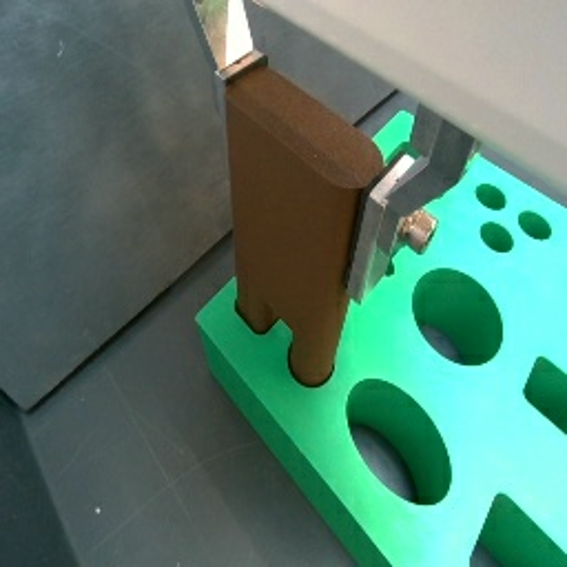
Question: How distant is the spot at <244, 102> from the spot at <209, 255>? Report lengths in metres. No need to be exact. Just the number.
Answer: 0.18

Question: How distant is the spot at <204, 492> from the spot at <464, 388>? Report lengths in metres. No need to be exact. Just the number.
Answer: 0.16

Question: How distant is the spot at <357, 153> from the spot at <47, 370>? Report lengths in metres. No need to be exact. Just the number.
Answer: 0.23

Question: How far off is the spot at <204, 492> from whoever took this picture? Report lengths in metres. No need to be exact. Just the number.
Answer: 0.21

